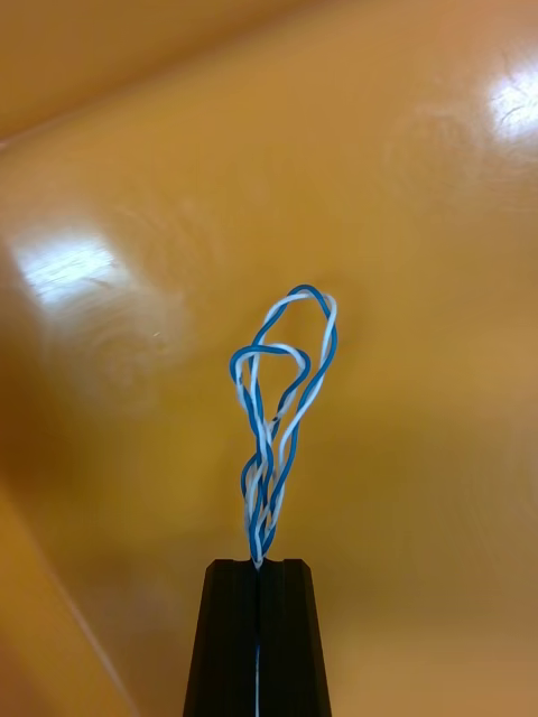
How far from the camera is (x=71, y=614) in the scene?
128 mm

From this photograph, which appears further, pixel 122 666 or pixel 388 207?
pixel 122 666

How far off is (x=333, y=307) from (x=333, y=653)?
10.1 cm

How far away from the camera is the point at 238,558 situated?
0.118 meters

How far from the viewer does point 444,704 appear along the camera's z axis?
0.424ft

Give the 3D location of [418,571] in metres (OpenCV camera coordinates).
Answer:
(0.042, 0.057, 0.116)

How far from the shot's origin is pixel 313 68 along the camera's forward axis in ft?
0.280

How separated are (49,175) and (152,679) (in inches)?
5.67

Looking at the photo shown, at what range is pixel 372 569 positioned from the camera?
117 millimetres

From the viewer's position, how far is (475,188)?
89 millimetres

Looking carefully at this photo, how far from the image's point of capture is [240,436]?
0.355ft

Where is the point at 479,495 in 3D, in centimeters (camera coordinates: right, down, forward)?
(5.4, 3.4, 10.9)

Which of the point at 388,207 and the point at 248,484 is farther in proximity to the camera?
the point at 248,484

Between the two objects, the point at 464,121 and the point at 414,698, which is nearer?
the point at 464,121

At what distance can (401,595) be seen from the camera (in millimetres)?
119

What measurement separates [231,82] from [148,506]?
101 mm

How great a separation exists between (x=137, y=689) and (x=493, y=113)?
18.0 centimetres

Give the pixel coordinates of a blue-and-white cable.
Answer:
(269,483)
